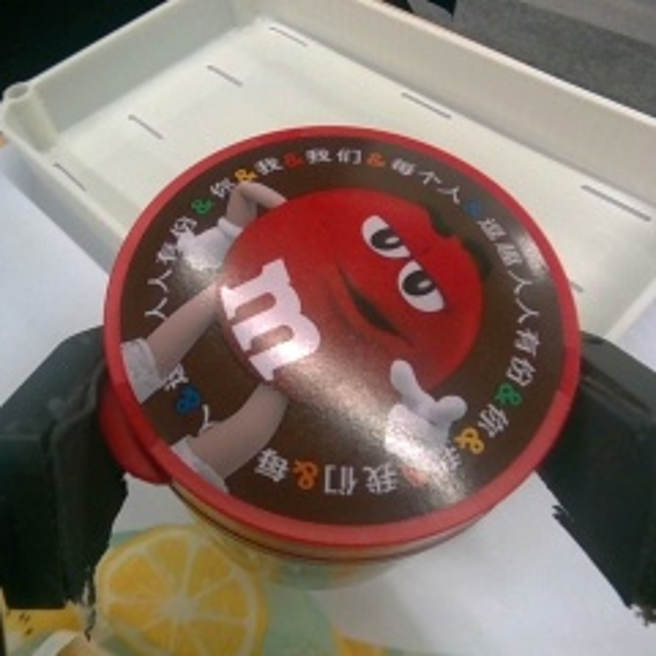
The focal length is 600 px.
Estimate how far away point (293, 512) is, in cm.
7.0
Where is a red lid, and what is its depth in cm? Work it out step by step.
Location: (345, 337)
Endpoints: (107, 341), (578, 341)
Size in pixels = 578 − 107 = 471 px
Physical size ≈ 6.4 cm
Distance from the camera = focal length × physical size ÷ size in pixels = 600 × 6.4 ÷ 471 = 8.2 cm
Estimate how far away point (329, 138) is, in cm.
9.6
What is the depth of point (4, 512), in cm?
6.9
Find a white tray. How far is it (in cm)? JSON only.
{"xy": [220, 72], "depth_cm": 37.8}
